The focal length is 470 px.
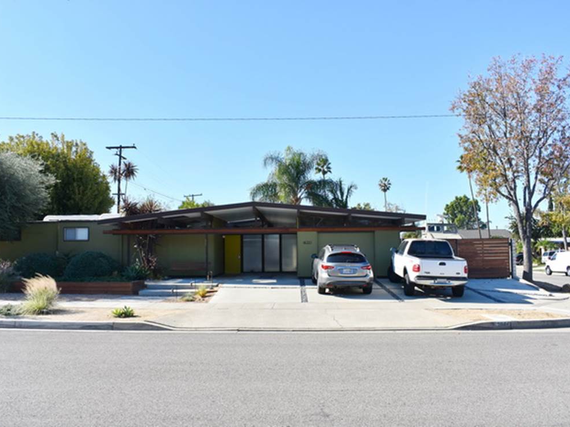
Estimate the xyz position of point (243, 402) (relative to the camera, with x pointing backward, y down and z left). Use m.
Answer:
(-5.42, 2.17, 0.47)

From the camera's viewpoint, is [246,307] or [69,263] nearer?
[246,307]

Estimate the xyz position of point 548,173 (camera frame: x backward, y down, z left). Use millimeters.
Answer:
(-20382, -1722, -11201)

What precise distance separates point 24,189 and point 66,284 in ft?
18.3

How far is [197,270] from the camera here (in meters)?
22.2

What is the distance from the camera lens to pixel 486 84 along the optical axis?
20728 mm

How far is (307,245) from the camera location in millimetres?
20740

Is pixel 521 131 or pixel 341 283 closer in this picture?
pixel 341 283

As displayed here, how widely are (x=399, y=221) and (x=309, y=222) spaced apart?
13.4 ft

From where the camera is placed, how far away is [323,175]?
32.3 m

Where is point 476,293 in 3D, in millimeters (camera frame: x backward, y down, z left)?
(-16971, 2849, -6782)

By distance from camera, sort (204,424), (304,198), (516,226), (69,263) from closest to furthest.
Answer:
(204,424), (69,263), (304,198), (516,226)

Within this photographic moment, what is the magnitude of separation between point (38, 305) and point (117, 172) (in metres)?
43.8

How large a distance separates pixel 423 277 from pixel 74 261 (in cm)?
1315

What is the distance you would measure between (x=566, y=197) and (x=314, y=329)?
26.6m

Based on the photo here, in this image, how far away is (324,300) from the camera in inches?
606

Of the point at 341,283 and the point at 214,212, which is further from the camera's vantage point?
the point at 214,212

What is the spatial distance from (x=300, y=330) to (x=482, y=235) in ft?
216

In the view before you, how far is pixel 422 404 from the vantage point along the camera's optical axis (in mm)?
5365

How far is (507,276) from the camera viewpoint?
19.8m

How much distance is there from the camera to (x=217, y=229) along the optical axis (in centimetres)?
2050

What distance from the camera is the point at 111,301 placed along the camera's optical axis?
1541 cm

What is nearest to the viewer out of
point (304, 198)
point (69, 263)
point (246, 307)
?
point (246, 307)
